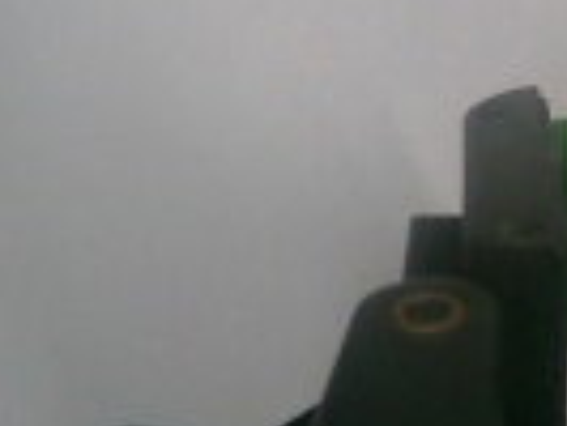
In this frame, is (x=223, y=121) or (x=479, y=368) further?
(x=223, y=121)

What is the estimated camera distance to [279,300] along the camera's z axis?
0.558ft

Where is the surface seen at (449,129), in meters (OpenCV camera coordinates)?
(0.031, -0.015, 0.171)

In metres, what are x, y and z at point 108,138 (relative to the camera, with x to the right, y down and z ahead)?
(-0.032, -0.015, 0.188)

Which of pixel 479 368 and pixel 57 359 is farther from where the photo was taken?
pixel 57 359

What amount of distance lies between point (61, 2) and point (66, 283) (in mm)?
59

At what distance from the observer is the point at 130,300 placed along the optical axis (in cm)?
17.7

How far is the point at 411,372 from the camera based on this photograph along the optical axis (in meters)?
0.07

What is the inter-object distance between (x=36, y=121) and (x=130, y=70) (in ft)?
0.07

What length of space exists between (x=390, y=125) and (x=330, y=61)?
0.060 feet

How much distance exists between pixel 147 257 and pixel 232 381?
1.12 inches

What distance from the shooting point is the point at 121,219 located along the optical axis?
182 millimetres

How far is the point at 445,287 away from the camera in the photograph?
75 millimetres

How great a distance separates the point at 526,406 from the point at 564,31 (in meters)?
0.11

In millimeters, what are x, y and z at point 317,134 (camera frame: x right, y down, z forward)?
(7, -15, 177)

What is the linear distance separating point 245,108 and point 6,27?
0.06m

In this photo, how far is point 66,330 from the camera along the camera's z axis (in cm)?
17.9

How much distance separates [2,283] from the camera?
0.18m

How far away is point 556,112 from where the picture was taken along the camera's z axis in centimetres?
16.7

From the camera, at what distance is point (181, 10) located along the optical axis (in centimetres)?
19.3
